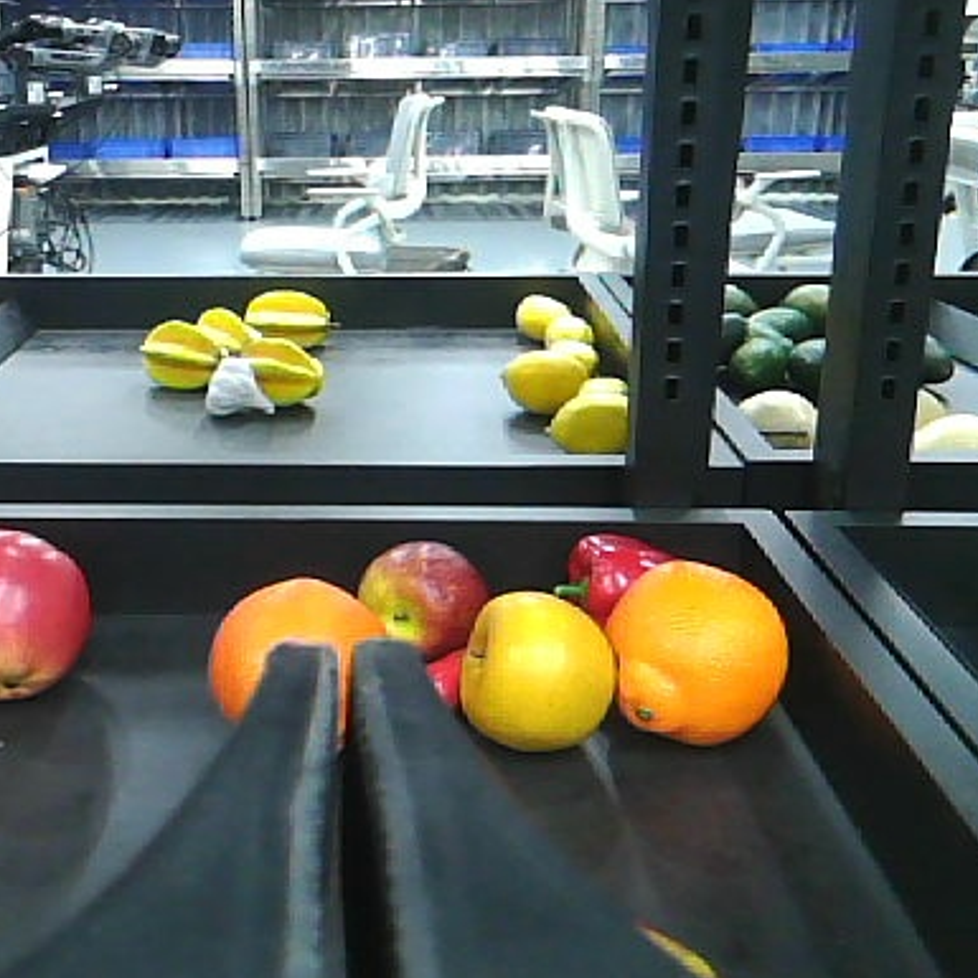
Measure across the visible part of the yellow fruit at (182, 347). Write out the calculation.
Physical span ≈ 7.5 cm
Edges: (162, 385), (195, 325)
Span in pixels = sqrt((195 - 162)^2 + (385 - 325)^2) = 68 px
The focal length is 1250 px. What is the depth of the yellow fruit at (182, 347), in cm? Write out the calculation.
Depth = focal length * physical span / span in pixels = 1250 * 7.5 / 68 = 137.9 cm
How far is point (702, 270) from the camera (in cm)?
79.8
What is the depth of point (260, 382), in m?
1.28
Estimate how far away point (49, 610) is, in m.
0.71
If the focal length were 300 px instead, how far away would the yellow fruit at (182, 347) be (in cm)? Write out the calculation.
Depth = focal length * physical span / span in pixels = 300 * 7.5 / 68 = 33.1 cm
